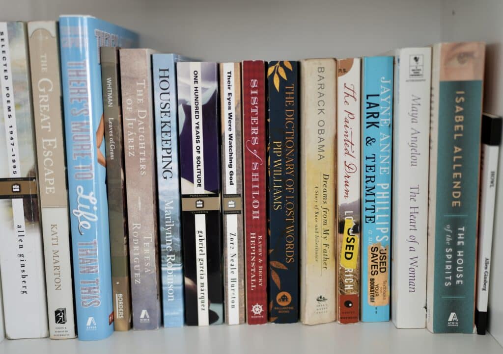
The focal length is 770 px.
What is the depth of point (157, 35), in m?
0.65
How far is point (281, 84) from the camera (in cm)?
55.5
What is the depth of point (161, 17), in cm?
64.6
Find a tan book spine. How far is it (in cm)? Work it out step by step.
Position in the image: (50, 176)
Endpoints: (41, 23), (63, 337)
Span in pixels = √((63 - 41)² + (337 - 23)²) = 315 px
Physical span ≈ 22.4 cm
Distance from the camera = focal length × physical span / span in pixels = 770 × 22.4 / 315 = 54.8 cm
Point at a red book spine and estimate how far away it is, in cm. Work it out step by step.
Position in the image: (256, 190)
Endpoints: (254, 62), (258, 323)
Span in pixels = √((258 - 254)² + (323 - 62)²) = 261 px
Physical span ≈ 19.3 cm
Distance from the camera = focal length × physical span / span in pixels = 770 × 19.3 / 261 = 56.9 cm
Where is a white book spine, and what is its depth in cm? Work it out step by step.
Position in the image: (411, 186)
Endpoints: (407, 327), (413, 47)
Span in pixels = √((413 - 407)² + (327 - 47)²) = 280 px
Physical span ≈ 20.2 cm
Distance from the camera = focal length × physical span / span in pixels = 770 × 20.2 / 280 = 55.5 cm
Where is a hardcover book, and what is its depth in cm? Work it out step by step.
Position in the image: (89, 166)
Endpoints: (84, 18), (92, 339)
Span in pixels = √((92 - 84)² + (339 - 18)²) = 321 px
Physical span ≈ 22.8 cm
Distance from the camera = focal length × physical span / span in pixels = 770 × 22.8 / 321 = 54.7 cm
